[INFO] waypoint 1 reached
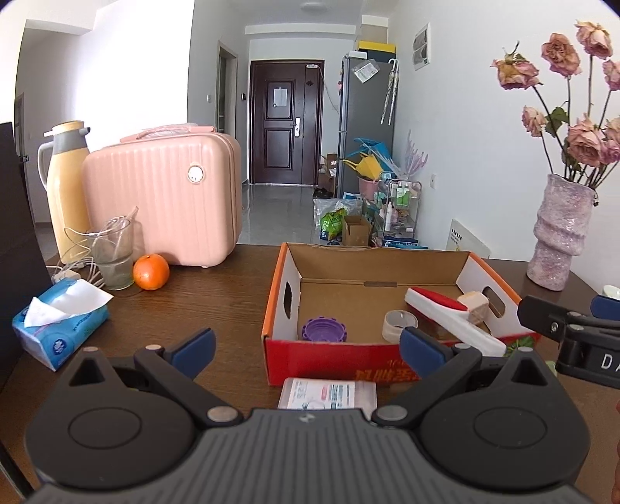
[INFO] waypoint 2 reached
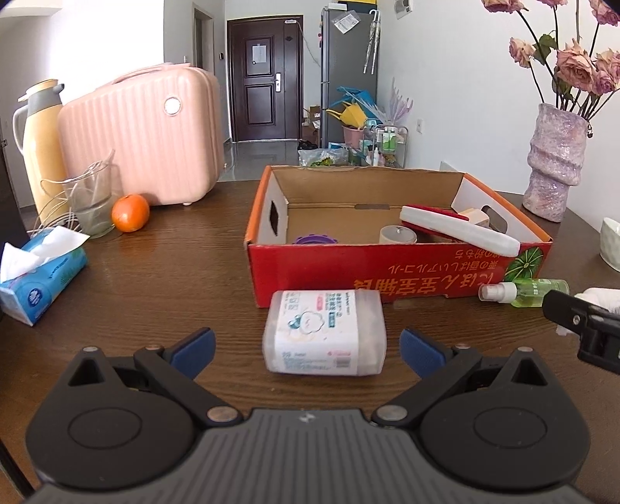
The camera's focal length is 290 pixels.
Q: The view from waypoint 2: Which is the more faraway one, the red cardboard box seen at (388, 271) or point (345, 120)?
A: point (345, 120)
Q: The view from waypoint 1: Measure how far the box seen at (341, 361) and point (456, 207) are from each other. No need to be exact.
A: 143 cm
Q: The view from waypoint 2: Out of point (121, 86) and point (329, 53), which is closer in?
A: point (121, 86)
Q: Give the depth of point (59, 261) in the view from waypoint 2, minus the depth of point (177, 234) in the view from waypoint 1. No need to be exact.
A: -20 cm
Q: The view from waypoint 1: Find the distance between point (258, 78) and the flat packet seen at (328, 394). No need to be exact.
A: 485 cm
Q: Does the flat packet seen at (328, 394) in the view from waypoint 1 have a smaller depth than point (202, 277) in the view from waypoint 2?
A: yes
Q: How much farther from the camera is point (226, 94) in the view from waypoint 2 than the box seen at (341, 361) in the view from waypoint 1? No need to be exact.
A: 361 cm
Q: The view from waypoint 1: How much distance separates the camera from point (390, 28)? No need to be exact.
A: 248 cm
